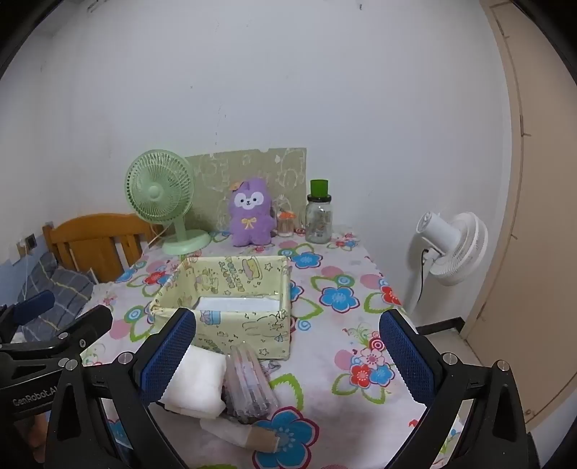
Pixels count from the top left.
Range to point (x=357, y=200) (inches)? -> 30.0 inches, roughly.
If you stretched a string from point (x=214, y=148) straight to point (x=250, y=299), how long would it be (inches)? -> Roughly 21.1 inches.
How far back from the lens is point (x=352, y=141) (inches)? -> The camera is 26.5 inches from point (x=352, y=141).
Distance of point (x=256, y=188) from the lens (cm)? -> Close to 69.2 centimeters.
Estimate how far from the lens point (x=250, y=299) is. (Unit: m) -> The camera is 0.419 meters from point (x=250, y=299).
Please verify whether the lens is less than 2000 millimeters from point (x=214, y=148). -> Yes
